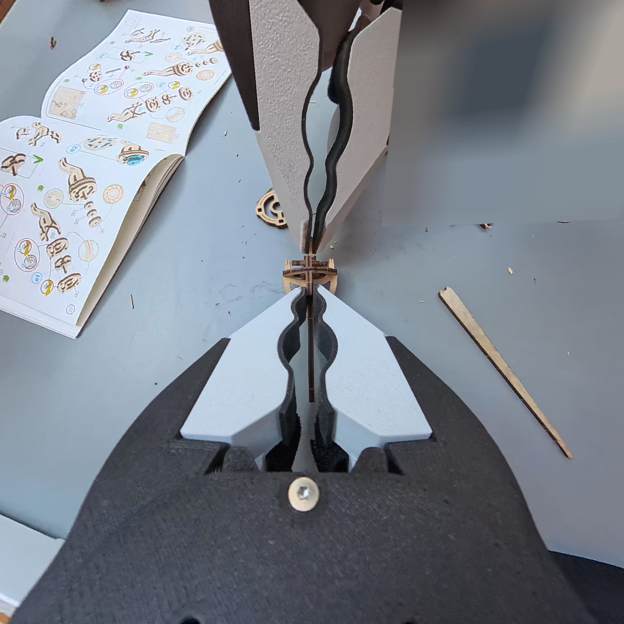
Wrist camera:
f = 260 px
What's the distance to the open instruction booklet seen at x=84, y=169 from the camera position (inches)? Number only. 7.3
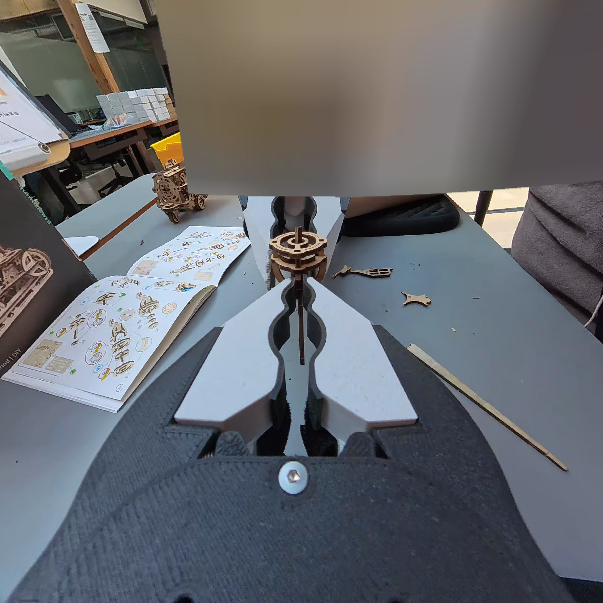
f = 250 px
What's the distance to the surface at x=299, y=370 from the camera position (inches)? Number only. 8.0
